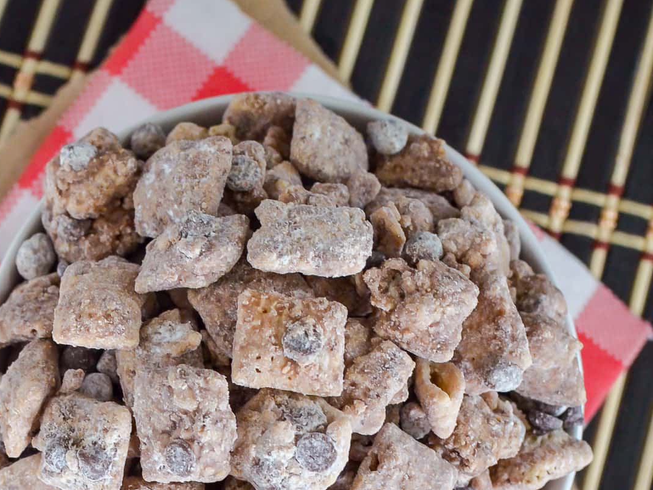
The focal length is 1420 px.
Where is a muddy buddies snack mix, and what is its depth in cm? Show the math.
Pixel: (276, 388)
Opposite edges: (7, 300), (580, 467)
Size in pixels = sqrt((580 - 7)^2 + (467 - 300)^2) = 597 px
True size: about 13.0 cm
Depth = focal length * true size / size in pixels = 1420 * 13.0 / 597 = 30.9 cm
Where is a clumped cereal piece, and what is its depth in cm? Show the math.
Pixel: (310, 239)
Opposite edges: (251, 238), (371, 242)
Size in pixels = sqrt((371 - 251)^2 + (242 - 238)^2) = 120 px
True size: about 2.5 cm
Depth = focal length * true size / size in pixels = 1420 * 2.5 / 120 = 29.6 cm
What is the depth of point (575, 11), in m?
0.44
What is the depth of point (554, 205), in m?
0.43
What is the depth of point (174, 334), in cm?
30.2
